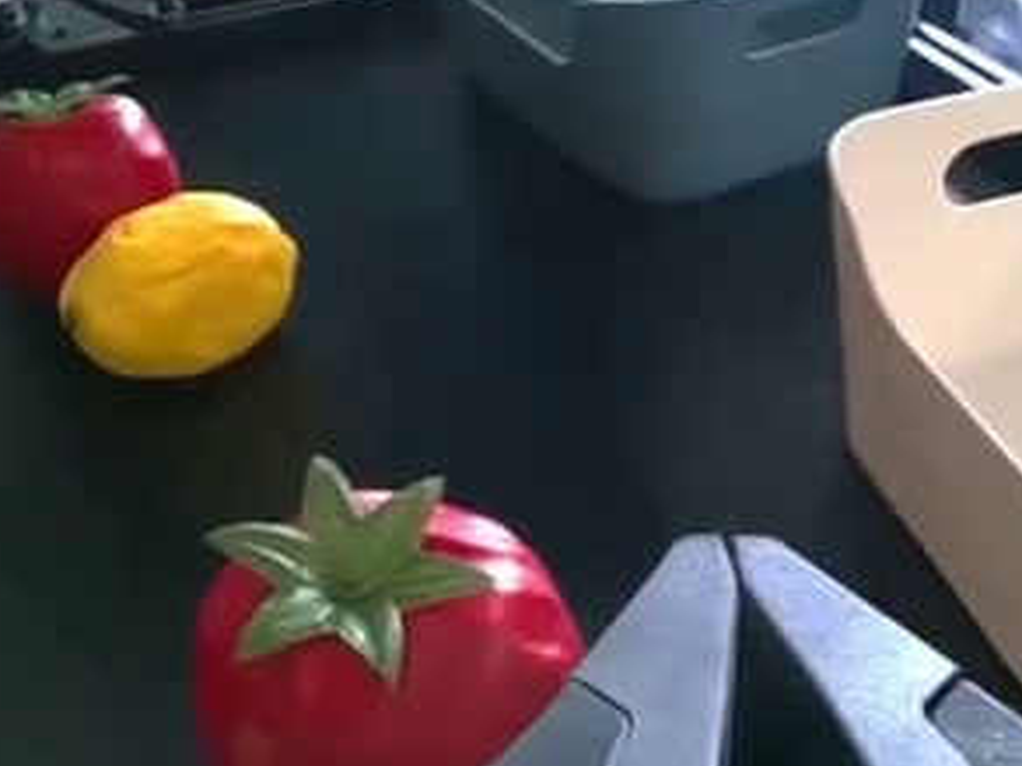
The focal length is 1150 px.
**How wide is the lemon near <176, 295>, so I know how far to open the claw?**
around 6.4 cm

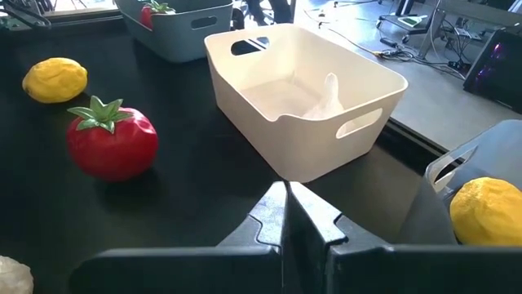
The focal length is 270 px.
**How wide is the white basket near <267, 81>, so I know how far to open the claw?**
around 19.9 cm

